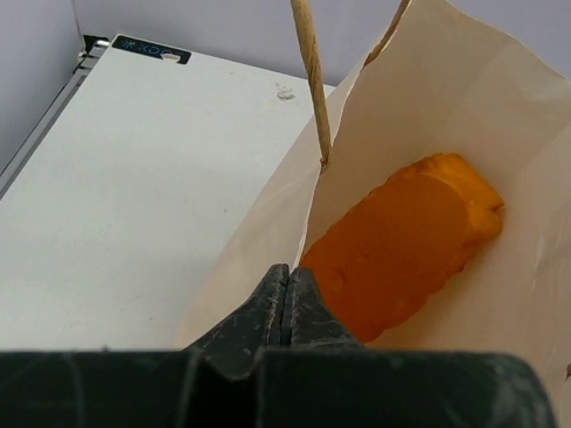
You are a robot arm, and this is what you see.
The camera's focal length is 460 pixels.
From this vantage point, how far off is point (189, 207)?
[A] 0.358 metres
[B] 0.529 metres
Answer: B
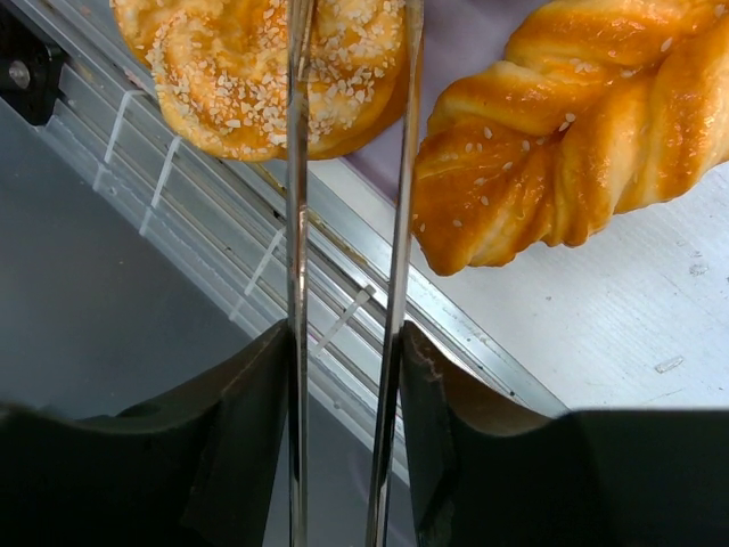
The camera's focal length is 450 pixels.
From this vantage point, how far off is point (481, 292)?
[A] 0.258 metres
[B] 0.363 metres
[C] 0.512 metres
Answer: A
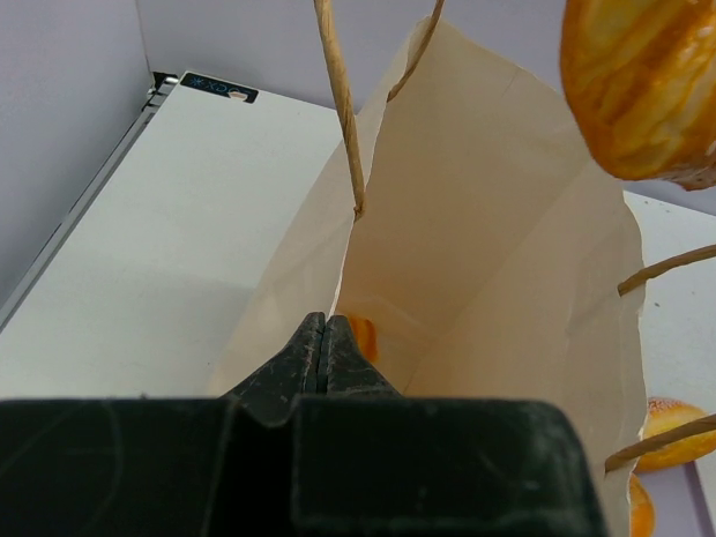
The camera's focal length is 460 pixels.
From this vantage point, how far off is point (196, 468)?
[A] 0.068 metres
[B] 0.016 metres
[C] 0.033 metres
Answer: C
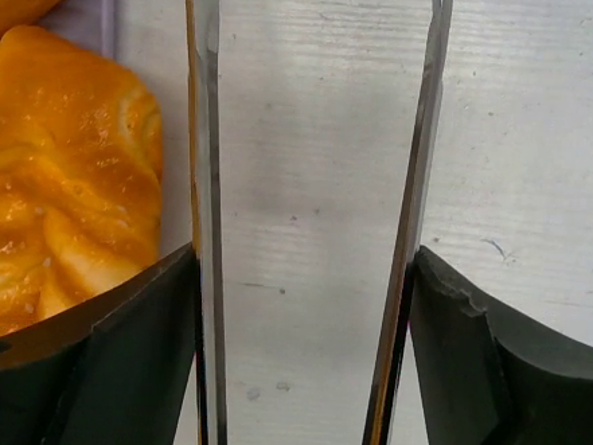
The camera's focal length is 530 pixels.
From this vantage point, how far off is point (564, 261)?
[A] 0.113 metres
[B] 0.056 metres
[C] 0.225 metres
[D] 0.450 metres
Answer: C
